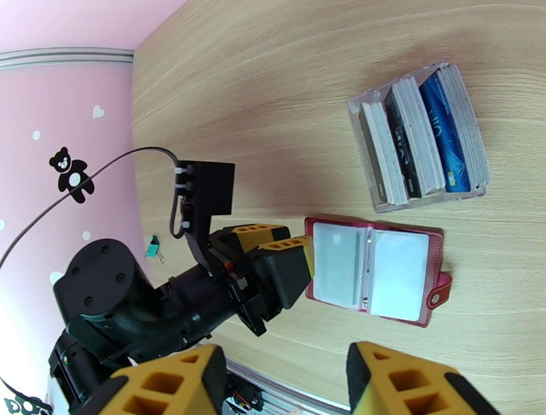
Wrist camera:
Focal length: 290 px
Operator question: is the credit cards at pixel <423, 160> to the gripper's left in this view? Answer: No.
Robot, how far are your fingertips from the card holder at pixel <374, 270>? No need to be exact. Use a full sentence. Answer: The fingertips are 0.22 meters from the card holder at pixel <374, 270>.
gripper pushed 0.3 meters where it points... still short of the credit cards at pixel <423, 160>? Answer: No.
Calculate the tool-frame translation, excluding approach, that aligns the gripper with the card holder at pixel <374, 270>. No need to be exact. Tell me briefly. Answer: You'd move 0.09 meters to the right and 0.10 meters down.
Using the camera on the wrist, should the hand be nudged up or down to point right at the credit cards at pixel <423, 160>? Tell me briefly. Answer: The gripper should go up.
